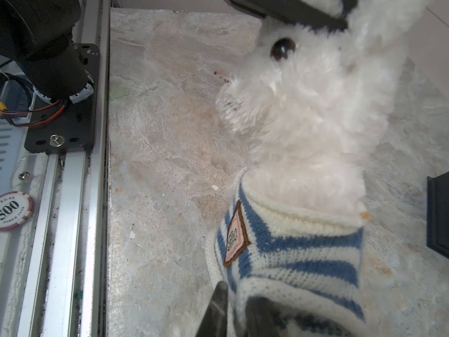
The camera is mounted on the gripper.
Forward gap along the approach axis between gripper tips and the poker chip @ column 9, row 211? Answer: 11.3 cm
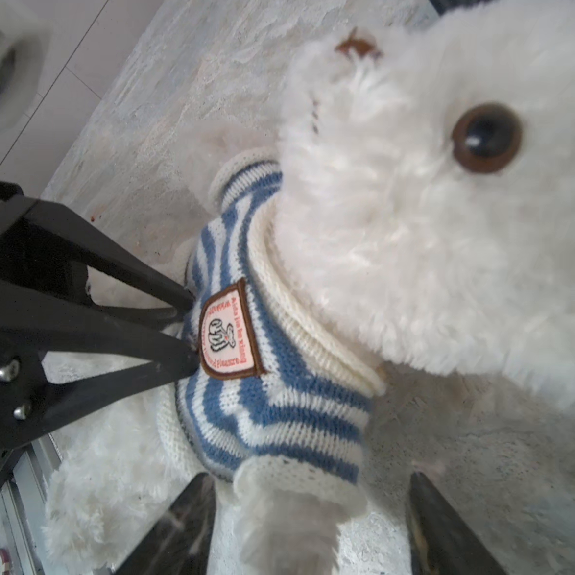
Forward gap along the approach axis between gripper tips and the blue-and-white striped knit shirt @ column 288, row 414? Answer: 1.8 cm
